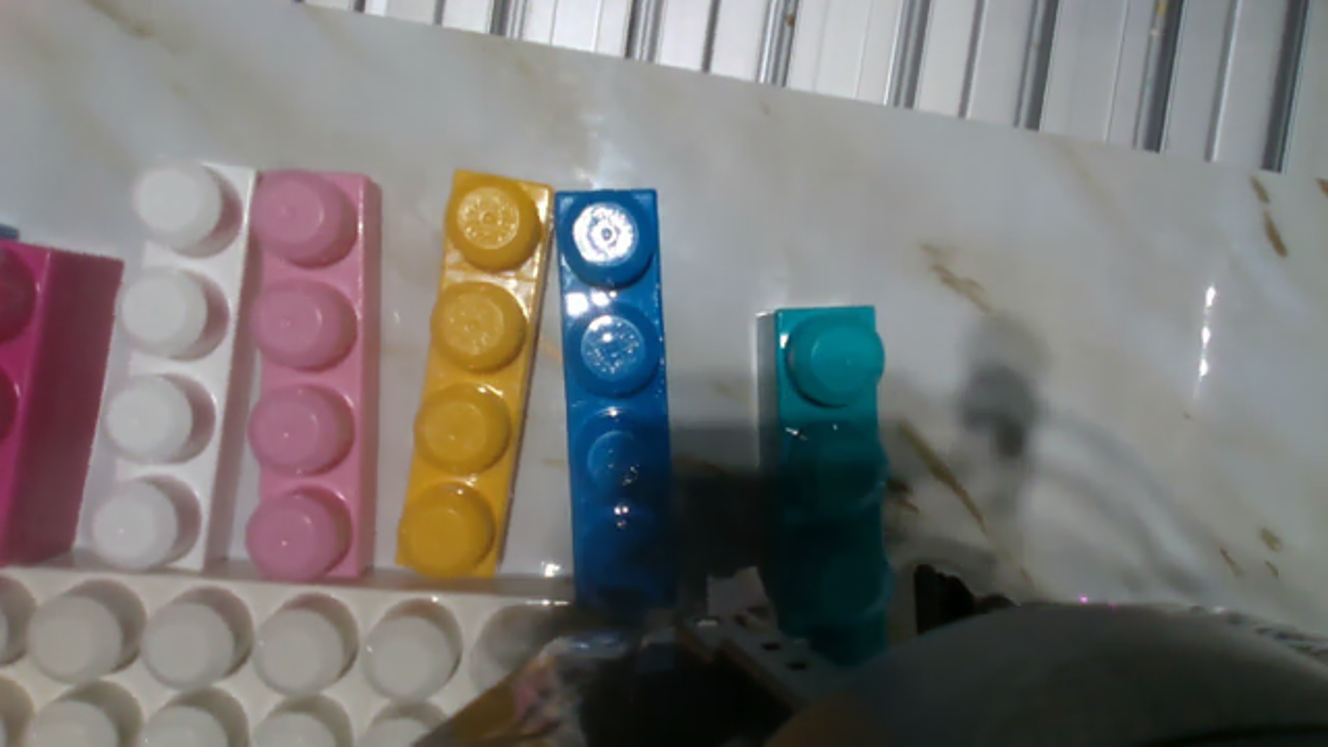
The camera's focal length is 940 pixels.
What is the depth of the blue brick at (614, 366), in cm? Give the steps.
True size ≈ 12.7 cm
Edge pixels: (605, 191), (628, 617)
Apparent size = sqrt((628 - 605)^2 + (617 - 191)^2) = 427 px
Distance from the camera = focal length * true size / apparent size = 940 * 12.7 / 427 = 28.0 cm
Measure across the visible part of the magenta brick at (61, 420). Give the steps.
True size ≈ 9.7 cm
Edge pixels: (61, 252), (61, 552)
Apparent size = 552 - 252 = 300 px
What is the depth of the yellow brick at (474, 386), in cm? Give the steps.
True size ≈ 11.9 cm
Edge pixels: (446, 576), (505, 180)
Apparent size = sqrt((505 - 446)^2 + (576 - 180)^2) = 400 px
Distance from the camera = focal length * true size / apparent size = 940 * 11.9 / 400 = 28.0 cm
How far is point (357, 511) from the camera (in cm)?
29.6
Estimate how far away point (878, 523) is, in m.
0.28
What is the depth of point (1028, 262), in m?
0.33
